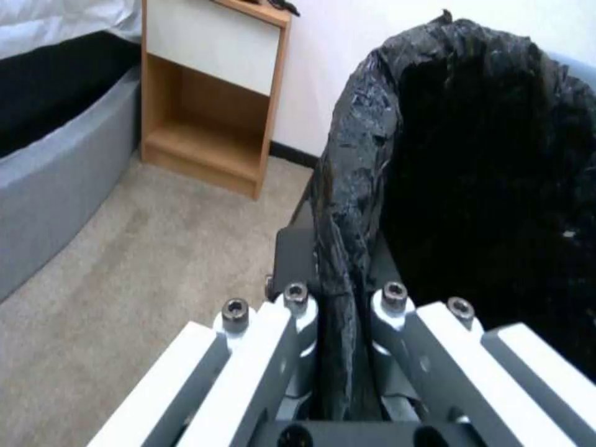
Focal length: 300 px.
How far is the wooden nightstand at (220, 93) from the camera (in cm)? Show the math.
True span ≈ 40.7 cm
Edge pixels: (142, 81), (277, 103)
Apparent span = √((277 − 142)² + (103 − 81)²) = 137 px
Depth = focal length × true span ÷ apparent span = 300 × 40.7 ÷ 137 = 89.1 cm
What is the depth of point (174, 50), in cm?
86.2
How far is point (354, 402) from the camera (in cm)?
8.6
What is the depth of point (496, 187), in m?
0.197
